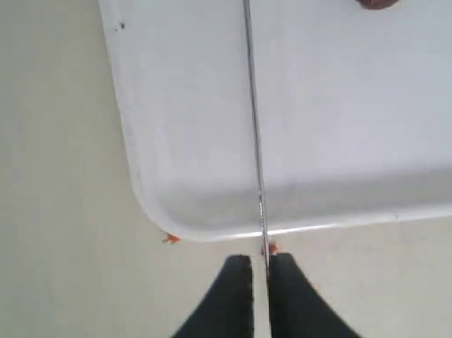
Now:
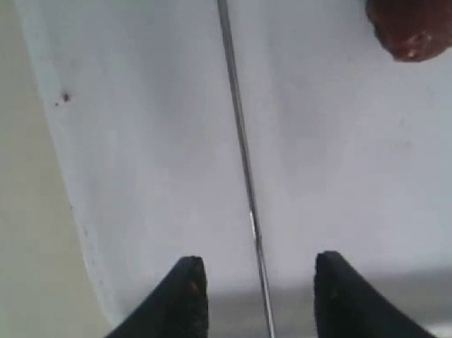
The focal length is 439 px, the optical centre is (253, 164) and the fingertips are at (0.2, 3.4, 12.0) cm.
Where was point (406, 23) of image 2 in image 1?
out of view
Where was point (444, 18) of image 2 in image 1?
out of view
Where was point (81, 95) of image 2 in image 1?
[134, 25]
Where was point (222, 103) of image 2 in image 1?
[238, 38]
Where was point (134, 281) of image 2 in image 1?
[165, 179]
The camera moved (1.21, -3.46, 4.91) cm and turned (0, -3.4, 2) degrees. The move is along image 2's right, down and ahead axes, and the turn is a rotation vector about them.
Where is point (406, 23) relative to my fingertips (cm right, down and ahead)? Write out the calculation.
In image 1: out of view, so can't triangulate
Depth by eye: about 11.1 cm
Right of the camera = (x - centre x) * depth / focal length = (406 - 253) * 11.1 / 439 = 3.9 cm
Down from the camera = (y - centre y) * depth / focal length = (23 - 164) * 11.1 / 439 = -3.6 cm
Offset = (right, down, depth) - fingertips = (3.9, -3.6, 11.1) - (0.2, 3.4, 12.0) = (3.7, -7.0, -0.9) cm
Would the fingertips close on that exact spot? no
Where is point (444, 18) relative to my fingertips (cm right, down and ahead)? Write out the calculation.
In image 1: out of view, so can't triangulate
Depth by eye: about 11.0 cm
Right of the camera = (x - centre x) * depth / focal length = (444 - 253) * 11.0 / 439 = 4.8 cm
Down from the camera = (y - centre y) * depth / focal length = (18 - 164) * 11.0 / 439 = -3.7 cm
Offset = (right, down, depth) - fingertips = (4.8, -3.7, 11.0) - (0.2, 3.4, 12.0) = (4.6, -7.1, -1.0) cm
Would the fingertips close on that exact spot? no
